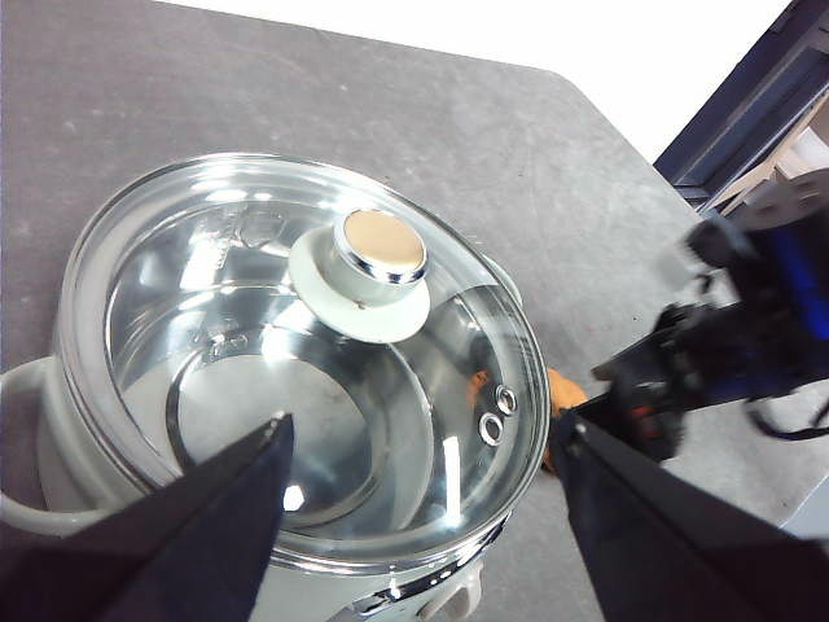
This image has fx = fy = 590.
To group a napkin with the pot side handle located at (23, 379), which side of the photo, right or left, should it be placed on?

Left.

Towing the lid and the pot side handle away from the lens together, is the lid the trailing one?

No.

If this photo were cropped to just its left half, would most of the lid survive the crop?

Yes.

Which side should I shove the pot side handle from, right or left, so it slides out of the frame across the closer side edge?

Right.

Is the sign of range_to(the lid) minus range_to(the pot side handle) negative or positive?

Positive.

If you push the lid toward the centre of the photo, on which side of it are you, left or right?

Left.

